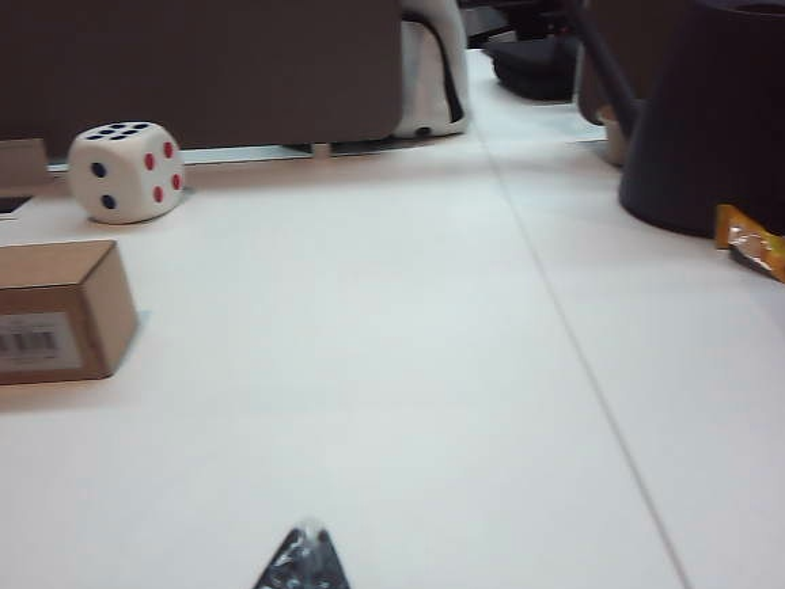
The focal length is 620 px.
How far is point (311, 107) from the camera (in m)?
0.73
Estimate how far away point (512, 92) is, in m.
1.00
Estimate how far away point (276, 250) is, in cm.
54.1
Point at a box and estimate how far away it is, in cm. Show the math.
Pixel: (15, 314)
Endpoints: (23, 246), (32, 382)
Span in the image = √((32 - 23)² + (382 - 246)²) = 136 px
Real span ≈ 8.8 cm
Depth = focal length · real span / span in the image = 620 · 8.8 / 136 = 40.1 cm
